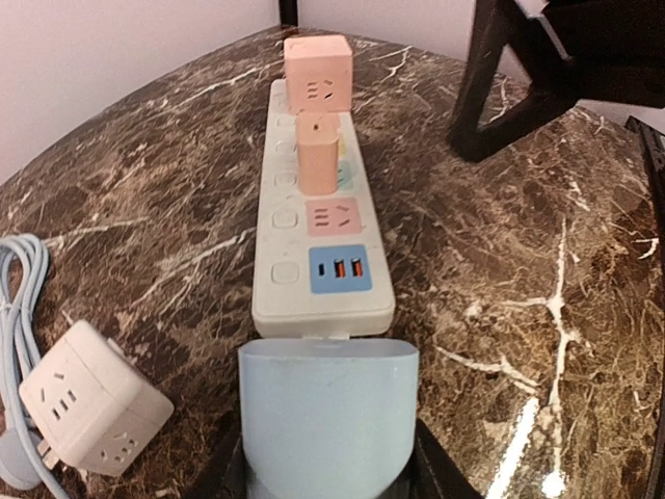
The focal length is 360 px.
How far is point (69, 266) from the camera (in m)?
0.246
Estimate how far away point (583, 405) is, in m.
0.167
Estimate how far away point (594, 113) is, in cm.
41.4
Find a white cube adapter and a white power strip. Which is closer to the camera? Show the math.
White cube adapter: at (98, 413), depth: about 12.3 cm
White power strip: at (322, 276), depth: about 20.0 cm
Depths: 12.3 < 20.0
Closer to the camera: white cube adapter
